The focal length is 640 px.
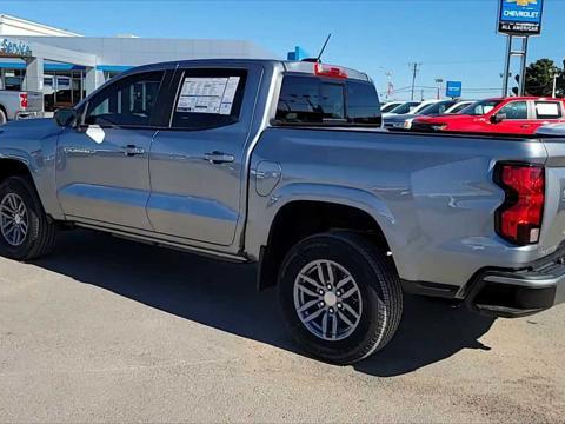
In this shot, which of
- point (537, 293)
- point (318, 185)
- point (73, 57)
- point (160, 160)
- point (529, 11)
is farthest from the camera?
point (73, 57)

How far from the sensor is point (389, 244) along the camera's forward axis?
3.74 m

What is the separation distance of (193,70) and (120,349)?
7.16 ft

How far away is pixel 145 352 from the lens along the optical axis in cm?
420

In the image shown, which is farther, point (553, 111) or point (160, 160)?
point (553, 111)

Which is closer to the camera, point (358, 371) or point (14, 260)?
point (358, 371)

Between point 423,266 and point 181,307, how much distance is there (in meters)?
2.20

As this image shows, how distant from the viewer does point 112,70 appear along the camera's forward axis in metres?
43.5

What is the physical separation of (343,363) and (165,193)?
74.6 inches

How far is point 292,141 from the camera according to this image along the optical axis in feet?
13.6

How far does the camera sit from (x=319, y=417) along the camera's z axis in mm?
3404

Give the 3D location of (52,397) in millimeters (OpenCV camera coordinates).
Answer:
(-1282, 1033, 3592)

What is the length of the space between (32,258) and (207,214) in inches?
98.5

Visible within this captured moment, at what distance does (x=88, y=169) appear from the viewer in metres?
5.50

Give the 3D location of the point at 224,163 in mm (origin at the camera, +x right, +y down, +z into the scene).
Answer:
(-407, -341, 4487)

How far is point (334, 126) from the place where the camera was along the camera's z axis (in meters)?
5.07

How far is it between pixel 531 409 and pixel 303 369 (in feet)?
4.41

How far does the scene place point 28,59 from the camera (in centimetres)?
3364

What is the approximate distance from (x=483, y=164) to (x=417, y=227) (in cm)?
51

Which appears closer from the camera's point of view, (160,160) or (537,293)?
(537,293)

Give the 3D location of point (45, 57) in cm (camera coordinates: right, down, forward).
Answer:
(-1253, -818, 3406)

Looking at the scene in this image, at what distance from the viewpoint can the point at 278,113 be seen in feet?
15.0

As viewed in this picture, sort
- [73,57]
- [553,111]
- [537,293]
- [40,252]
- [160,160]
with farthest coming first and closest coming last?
[73,57] → [553,111] → [40,252] → [160,160] → [537,293]
